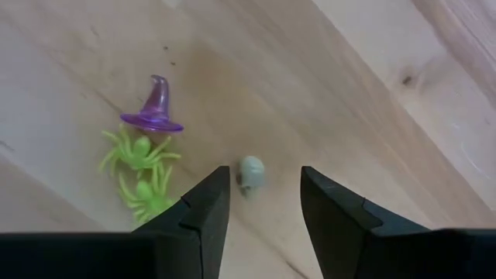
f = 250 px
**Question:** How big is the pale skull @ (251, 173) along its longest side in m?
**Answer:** ~0.018 m

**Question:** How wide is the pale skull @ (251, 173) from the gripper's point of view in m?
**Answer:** ~0.013 m

